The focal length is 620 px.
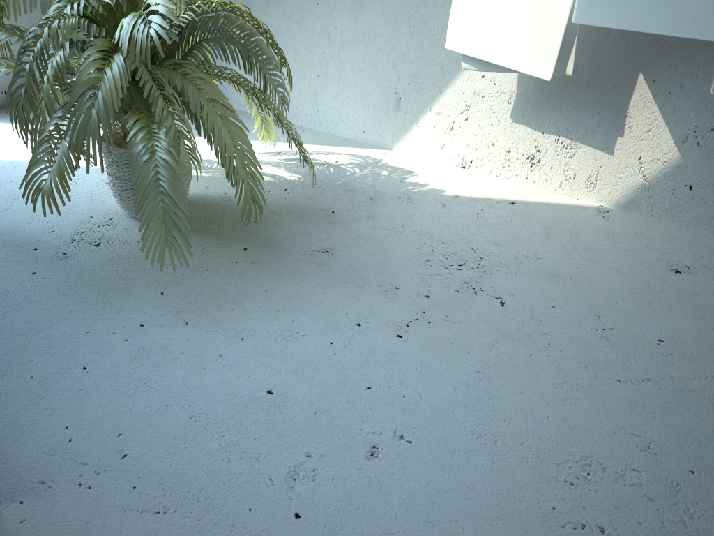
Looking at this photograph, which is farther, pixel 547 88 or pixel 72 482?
pixel 547 88

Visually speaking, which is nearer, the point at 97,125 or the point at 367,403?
the point at 367,403

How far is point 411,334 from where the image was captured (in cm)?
164

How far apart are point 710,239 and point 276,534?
178 centimetres

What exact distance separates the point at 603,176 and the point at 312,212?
108cm

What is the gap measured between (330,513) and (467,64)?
5.40 ft

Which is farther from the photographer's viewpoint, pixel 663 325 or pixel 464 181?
pixel 464 181

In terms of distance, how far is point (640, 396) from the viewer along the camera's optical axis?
146cm

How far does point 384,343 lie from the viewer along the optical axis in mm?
1609

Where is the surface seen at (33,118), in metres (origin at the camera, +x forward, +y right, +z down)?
(1.74, -0.91, -0.42)

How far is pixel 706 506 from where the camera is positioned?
1207 millimetres

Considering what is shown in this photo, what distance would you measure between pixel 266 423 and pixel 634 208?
5.32ft

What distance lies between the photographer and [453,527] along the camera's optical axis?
1.16 meters

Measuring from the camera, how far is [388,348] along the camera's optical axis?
1592 millimetres

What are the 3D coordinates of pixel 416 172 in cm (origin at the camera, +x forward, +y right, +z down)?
(256, 25, -40)

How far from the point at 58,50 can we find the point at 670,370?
186 cm

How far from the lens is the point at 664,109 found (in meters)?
2.07

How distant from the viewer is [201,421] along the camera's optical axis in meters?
1.37

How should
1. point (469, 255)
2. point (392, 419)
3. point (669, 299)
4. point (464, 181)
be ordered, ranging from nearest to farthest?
point (392, 419) < point (669, 299) < point (469, 255) < point (464, 181)

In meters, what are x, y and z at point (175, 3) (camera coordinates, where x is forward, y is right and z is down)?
(2.06, -0.61, -0.88)

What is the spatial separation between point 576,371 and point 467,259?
56cm

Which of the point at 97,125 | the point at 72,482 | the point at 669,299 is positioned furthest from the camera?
the point at 669,299

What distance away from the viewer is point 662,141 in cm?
212
